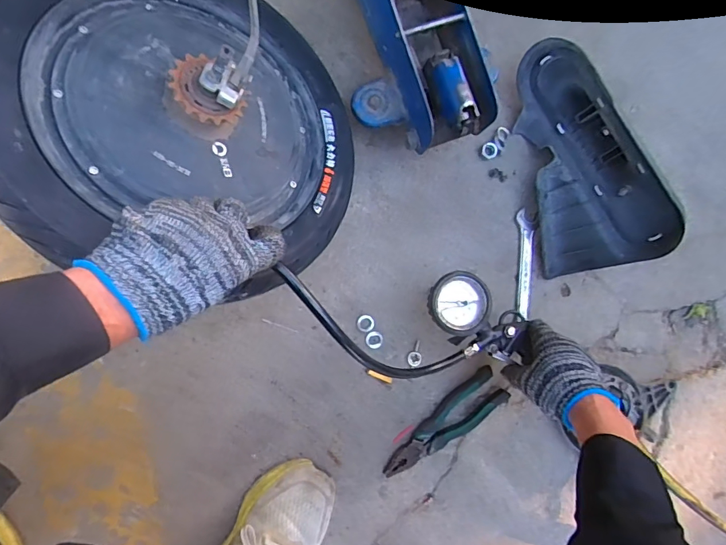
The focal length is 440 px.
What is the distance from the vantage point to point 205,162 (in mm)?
399

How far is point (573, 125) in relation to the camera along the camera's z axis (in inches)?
22.14

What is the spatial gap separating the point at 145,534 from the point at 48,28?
55.5 cm

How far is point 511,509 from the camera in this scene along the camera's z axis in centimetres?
61.8

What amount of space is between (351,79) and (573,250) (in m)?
0.364

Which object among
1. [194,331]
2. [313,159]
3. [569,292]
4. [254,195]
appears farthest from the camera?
[569,292]

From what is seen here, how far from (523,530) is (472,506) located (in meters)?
0.087

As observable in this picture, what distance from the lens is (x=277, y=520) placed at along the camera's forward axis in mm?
508

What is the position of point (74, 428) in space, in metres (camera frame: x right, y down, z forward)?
(-0.350, 0.189, 0.532)

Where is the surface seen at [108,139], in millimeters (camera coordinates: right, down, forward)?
(-209, -110, 362)

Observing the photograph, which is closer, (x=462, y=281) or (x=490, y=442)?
(x=462, y=281)

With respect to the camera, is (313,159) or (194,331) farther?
(194,331)

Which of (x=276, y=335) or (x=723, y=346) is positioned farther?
(x=723, y=346)

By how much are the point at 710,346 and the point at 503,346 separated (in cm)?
36.0

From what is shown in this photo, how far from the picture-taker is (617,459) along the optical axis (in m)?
0.385

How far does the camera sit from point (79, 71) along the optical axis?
1.191 feet

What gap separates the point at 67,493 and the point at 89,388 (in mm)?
127

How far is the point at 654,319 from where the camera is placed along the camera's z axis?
0.618 metres

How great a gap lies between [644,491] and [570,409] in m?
0.089

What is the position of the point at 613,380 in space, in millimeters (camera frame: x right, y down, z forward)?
(339, 145, 593)

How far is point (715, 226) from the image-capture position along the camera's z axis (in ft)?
1.999

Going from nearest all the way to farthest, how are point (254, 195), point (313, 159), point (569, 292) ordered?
point (254, 195)
point (313, 159)
point (569, 292)

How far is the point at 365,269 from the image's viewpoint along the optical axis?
57.6 cm
